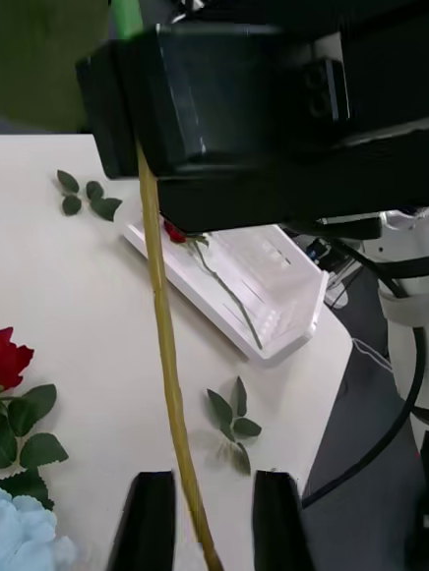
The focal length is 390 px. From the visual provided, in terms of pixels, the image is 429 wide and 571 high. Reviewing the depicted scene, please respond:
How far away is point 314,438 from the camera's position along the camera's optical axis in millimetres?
661

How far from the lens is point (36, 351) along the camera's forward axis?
441 mm

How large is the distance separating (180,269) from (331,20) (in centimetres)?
61.5

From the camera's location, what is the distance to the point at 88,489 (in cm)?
38.6

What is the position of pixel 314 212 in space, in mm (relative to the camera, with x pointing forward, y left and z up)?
(112, -29, 21)

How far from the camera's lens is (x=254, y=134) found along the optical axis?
0.236 ft

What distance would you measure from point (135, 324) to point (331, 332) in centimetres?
55.7

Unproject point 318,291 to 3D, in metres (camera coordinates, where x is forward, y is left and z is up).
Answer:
(0.762, -0.205, -0.012)

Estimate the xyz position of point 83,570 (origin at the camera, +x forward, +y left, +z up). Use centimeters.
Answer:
(34.2, 11.9, -25.9)

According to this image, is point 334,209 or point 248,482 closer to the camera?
point 334,209

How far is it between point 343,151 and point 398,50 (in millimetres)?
24

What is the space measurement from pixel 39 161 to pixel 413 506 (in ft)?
8.227

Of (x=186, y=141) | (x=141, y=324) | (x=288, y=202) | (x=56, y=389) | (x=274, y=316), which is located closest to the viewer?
(x=186, y=141)

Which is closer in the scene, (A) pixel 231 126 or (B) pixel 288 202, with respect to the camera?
(A) pixel 231 126

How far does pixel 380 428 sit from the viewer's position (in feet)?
7.841

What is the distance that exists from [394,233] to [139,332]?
1.291ft

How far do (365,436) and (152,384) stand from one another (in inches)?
83.03

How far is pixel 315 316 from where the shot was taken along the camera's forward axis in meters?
0.682

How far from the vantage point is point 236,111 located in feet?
0.221

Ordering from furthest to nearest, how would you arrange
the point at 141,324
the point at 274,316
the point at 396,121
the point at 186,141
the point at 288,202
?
the point at 274,316 → the point at 141,324 → the point at 288,202 → the point at 396,121 → the point at 186,141

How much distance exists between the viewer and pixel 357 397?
8.028ft

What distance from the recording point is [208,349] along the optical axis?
0.626 metres

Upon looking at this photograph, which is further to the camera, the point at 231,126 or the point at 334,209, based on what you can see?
the point at 334,209
